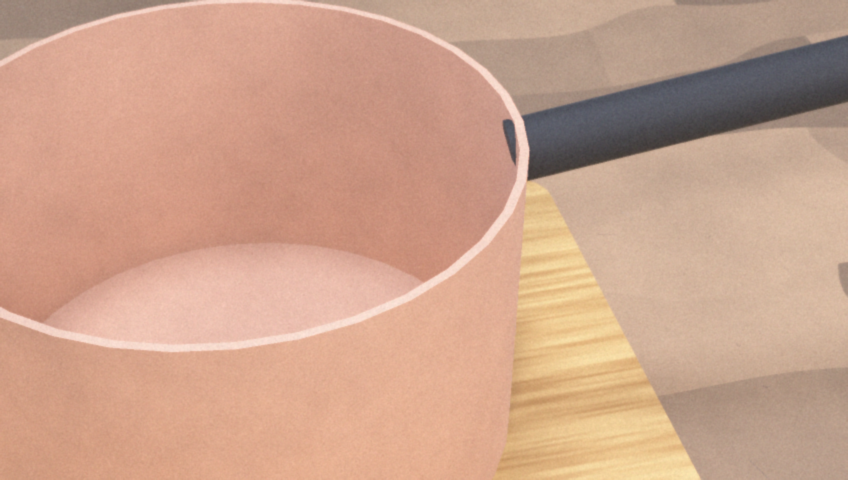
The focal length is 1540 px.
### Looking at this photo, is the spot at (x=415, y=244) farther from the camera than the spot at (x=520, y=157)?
Yes

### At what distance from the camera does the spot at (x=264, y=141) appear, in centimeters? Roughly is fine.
Roughly 61 centimeters

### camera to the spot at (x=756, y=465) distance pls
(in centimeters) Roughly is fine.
Roughly 54 centimeters

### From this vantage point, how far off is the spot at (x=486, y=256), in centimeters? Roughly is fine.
Roughly 46 centimeters

